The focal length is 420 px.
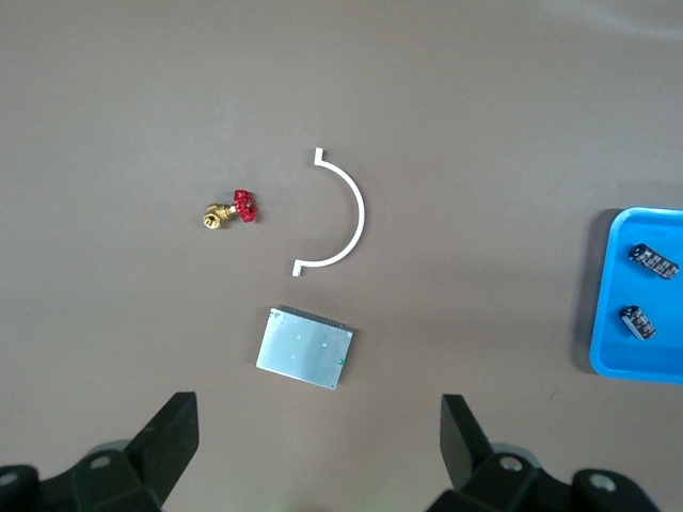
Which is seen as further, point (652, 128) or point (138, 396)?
point (138, 396)

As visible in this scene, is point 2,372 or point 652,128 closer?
point 652,128

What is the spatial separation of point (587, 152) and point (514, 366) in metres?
0.35

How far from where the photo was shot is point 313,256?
0.66 meters

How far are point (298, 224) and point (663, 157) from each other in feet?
1.85

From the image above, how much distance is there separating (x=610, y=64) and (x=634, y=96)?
0.194 ft

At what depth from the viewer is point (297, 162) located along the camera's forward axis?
2.097 feet

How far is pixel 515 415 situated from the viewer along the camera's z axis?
67.7 centimetres

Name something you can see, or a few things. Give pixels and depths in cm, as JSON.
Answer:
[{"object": "tray", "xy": [615, 347], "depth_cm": 65.4}, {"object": "capacitor", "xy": [653, 260], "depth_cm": 61.8}]

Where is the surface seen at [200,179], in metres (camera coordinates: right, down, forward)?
(-0.227, -0.127, 0.648)

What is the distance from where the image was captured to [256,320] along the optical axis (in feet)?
2.21

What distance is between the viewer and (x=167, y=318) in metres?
0.68

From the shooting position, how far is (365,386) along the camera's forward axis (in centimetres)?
67.9

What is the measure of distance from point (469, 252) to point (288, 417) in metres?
0.40

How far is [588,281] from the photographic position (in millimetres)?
646

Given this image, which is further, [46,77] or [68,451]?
[68,451]

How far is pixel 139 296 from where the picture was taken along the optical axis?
0.68 m

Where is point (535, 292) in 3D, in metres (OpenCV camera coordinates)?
(0.301, 0.051, 0.651)
